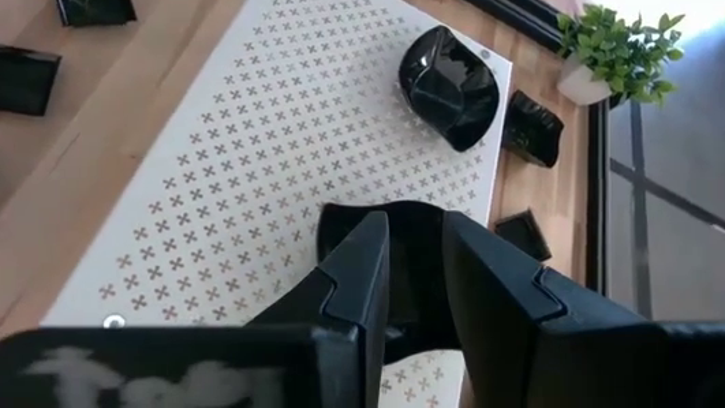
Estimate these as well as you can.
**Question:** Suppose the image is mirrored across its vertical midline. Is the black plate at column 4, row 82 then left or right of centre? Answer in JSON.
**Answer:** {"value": "right"}

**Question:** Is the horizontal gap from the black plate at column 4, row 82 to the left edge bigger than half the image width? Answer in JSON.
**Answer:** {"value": "no"}

